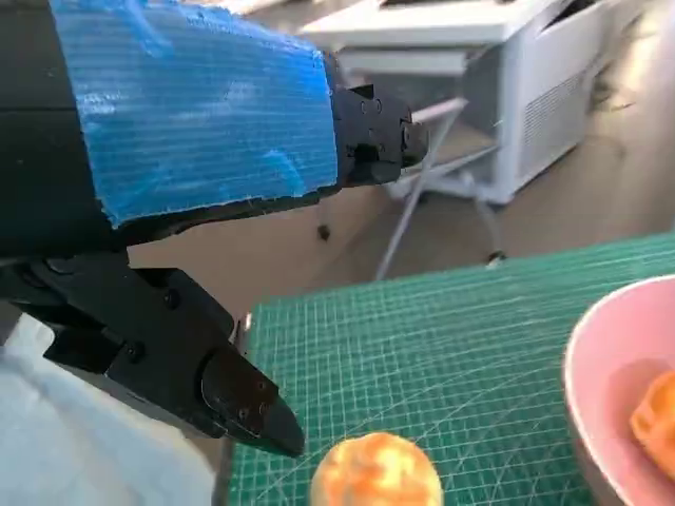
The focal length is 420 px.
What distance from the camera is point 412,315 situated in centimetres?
38.5

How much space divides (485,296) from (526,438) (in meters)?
0.14

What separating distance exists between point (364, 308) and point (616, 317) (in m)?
0.21

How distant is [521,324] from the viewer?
35.7 centimetres

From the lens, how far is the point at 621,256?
0.40m

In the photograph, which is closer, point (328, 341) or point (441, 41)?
point (328, 341)

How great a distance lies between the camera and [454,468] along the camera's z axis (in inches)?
10.83

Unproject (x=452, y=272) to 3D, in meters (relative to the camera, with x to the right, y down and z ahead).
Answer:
(0.119, 0.017, 0.422)

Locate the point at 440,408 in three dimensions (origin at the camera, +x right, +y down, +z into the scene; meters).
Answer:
(0.078, 0.115, 0.310)

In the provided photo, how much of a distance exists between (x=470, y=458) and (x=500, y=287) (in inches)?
6.76

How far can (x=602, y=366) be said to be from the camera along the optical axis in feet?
0.82

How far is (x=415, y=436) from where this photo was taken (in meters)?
0.30

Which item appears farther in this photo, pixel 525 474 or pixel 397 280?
pixel 397 280

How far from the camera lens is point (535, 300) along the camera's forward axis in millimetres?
374

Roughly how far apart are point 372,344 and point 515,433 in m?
0.13

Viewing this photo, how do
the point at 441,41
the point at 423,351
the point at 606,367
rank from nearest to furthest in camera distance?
the point at 606,367, the point at 423,351, the point at 441,41

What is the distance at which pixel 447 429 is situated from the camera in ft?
0.97

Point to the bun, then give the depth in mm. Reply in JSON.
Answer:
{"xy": [377, 475], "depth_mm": 237}
